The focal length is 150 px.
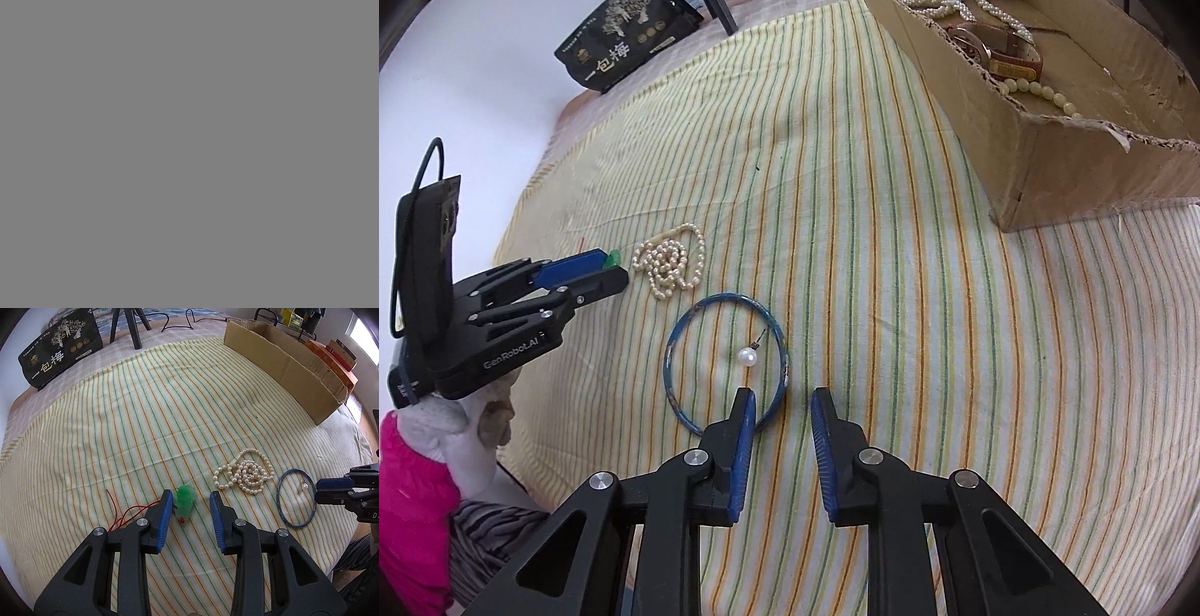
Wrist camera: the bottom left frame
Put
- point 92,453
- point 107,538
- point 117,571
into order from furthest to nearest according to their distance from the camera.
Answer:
point 92,453, point 117,571, point 107,538

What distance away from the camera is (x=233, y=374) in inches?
7.53

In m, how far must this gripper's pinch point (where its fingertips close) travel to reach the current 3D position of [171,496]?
0.022

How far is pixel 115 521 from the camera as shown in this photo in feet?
0.368

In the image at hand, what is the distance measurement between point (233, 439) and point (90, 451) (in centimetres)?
15.8

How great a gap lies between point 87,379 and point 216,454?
256 millimetres

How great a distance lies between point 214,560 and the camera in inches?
4.13

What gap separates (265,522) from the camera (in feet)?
0.386

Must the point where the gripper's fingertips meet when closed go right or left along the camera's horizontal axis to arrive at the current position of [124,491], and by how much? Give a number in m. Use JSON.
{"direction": "left", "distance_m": 0.061}

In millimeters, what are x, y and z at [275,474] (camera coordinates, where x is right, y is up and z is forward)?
(91, -18, 136)

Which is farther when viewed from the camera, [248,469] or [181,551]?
[248,469]

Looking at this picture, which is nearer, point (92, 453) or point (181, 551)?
point (181, 551)

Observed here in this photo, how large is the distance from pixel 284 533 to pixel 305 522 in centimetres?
10.1

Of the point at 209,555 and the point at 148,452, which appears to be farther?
the point at 148,452

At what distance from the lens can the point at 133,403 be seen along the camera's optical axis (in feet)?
0.532

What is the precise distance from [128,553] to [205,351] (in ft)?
0.981

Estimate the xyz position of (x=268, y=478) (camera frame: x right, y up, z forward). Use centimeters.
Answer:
(7.9, -2.1, 13.2)

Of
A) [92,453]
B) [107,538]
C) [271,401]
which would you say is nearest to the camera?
[107,538]

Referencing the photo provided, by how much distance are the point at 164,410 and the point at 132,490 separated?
9.3 cm

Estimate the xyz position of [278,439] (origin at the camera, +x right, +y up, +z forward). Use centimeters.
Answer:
(10.7, 2.2, 15.2)

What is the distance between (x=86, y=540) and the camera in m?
0.054

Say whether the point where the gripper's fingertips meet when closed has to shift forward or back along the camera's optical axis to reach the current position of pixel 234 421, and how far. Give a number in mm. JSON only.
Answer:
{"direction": "forward", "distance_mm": 27}

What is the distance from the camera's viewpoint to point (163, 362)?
198 mm

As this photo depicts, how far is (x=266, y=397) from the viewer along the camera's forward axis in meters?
0.179

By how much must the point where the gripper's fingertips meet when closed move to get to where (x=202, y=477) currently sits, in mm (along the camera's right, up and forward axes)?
(12, 16, 1)

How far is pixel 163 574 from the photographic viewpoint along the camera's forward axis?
0.098 meters

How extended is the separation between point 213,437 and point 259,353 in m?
0.191
